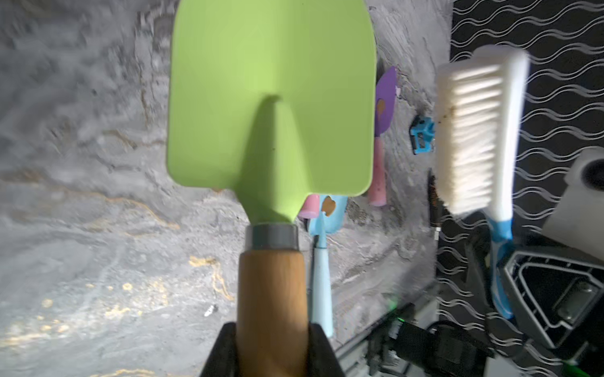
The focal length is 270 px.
I'm wondering how far the green hand trowel located at (271, 85) is from the spot at (342, 214). A rough figure will do.
Answer:
30 centimeters.
Could you estimate how far the green hand trowel located at (271, 85) is from the camera? A rough figure will do.
Answer:
10 centimeters.
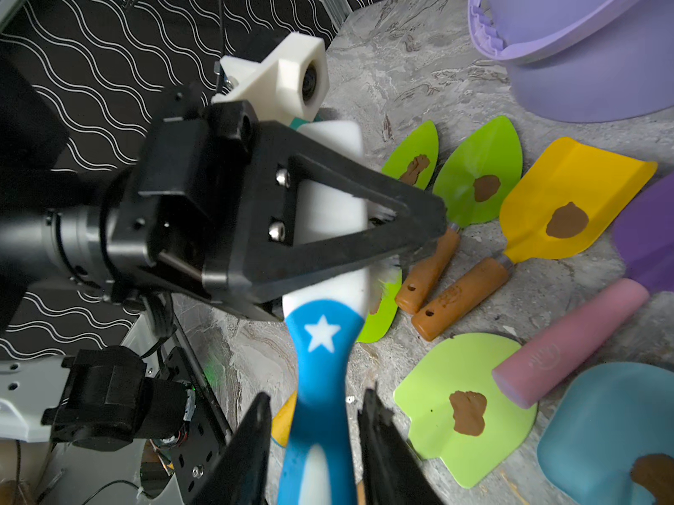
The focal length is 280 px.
I'm wondering how far the lime-green blade located at (382, 314) is from the brush located at (324, 336). A rough figure will do.
Answer:
20 centimeters.
Could you estimate how far the brush located at (324, 336) is from the camera? A rough figure will do.
Answer:
9 centimeters.
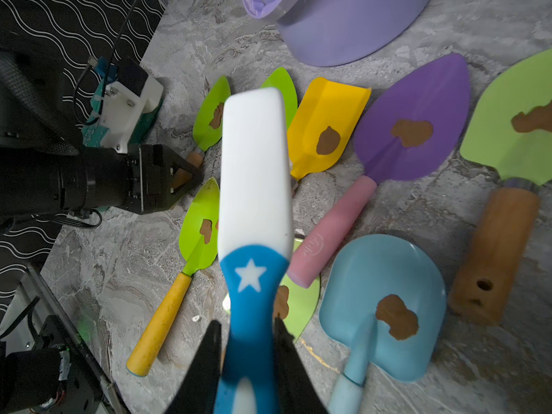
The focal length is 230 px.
I'm wondering how far the spot at (438, 168) is from the brush located at (253, 172). A rough figure will do.
Answer:
18 centimeters.
Could you estimate how far the spot at (117, 363) is from the camera? A rough figure will do.
Answer:
28 centimeters.
